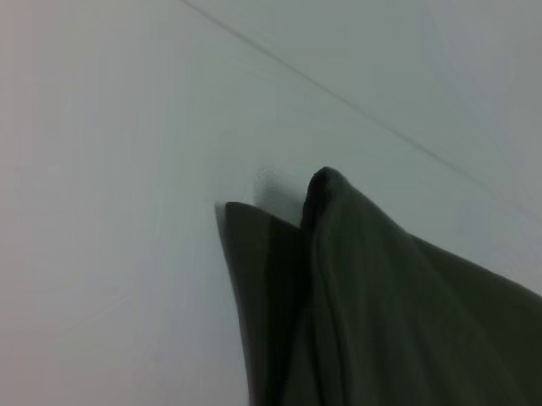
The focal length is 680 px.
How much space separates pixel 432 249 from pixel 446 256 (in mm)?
14

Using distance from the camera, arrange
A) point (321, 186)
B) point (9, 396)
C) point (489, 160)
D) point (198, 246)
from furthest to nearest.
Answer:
point (489, 160), point (321, 186), point (198, 246), point (9, 396)

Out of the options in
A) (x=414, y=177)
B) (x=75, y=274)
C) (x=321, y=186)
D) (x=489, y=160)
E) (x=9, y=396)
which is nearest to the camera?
(x=9, y=396)

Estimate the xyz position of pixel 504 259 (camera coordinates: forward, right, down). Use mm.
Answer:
(442, 149, 36)

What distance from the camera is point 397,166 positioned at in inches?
15.78

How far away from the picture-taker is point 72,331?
0.204m

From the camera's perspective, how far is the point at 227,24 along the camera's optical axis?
1.129ft

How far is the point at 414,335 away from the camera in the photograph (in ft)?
1.058

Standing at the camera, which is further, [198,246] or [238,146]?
[238,146]

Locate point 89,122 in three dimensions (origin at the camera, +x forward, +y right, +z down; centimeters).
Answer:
(24.7, -6.6, -2.9)

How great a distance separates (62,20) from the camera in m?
0.263

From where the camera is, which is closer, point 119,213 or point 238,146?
point 119,213

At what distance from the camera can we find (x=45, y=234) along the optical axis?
21.3cm

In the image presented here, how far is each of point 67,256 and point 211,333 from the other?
0.190 feet

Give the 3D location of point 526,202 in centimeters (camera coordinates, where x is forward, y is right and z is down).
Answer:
(51.9, 19.2, -0.1)

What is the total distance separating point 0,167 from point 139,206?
50 millimetres

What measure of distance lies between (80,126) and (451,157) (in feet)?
0.944

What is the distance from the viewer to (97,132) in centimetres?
24.8

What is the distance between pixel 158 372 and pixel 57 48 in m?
0.125

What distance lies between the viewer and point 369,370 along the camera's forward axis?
290mm

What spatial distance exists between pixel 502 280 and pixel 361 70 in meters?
0.154

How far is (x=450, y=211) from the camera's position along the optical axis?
421 mm

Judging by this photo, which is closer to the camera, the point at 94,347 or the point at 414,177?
the point at 94,347
